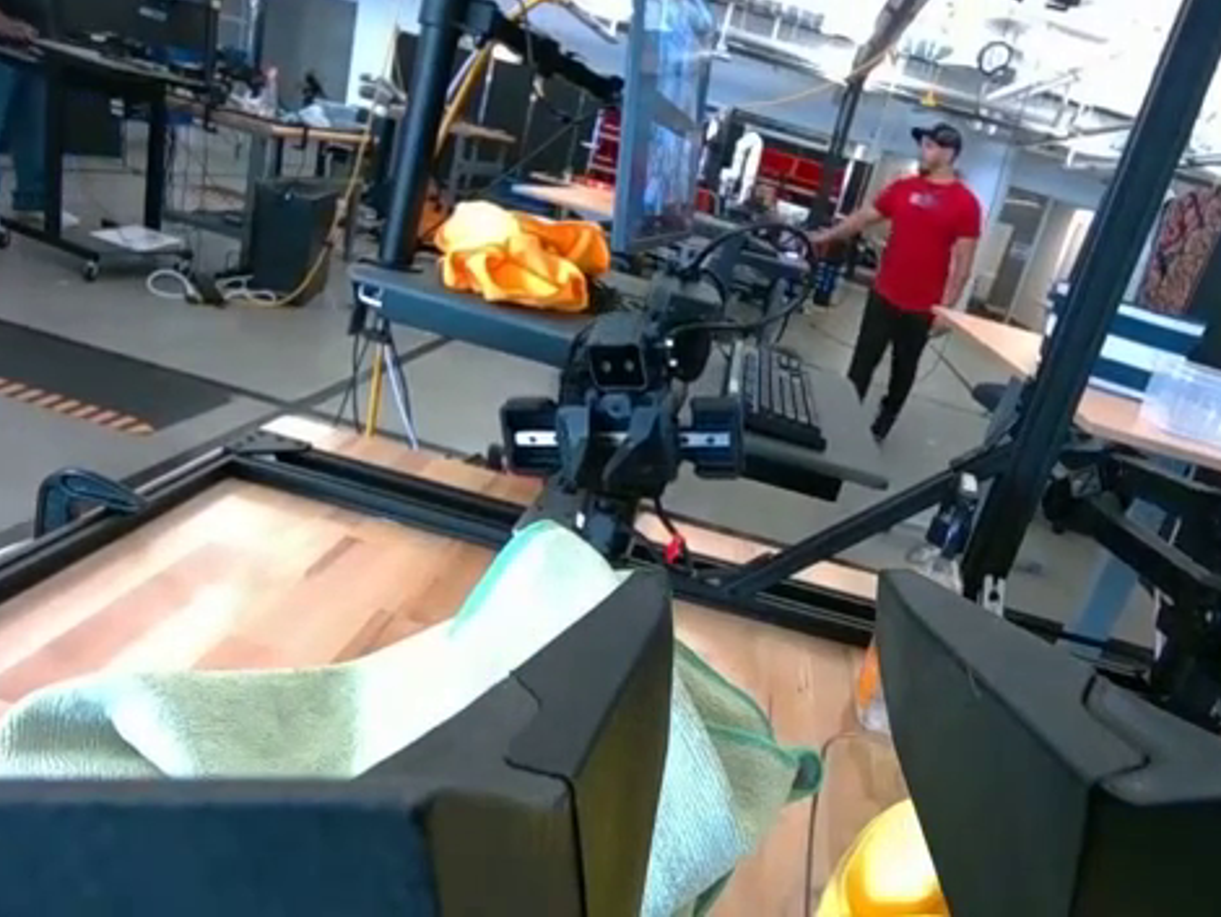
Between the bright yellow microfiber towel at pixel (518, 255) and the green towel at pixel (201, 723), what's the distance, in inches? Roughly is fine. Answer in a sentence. I'd say 36 in.
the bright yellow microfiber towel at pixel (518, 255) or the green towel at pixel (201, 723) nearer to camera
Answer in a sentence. The green towel is nearer.
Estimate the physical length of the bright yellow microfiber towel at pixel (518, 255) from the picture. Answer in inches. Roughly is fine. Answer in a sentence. It measures roughly 9 in.
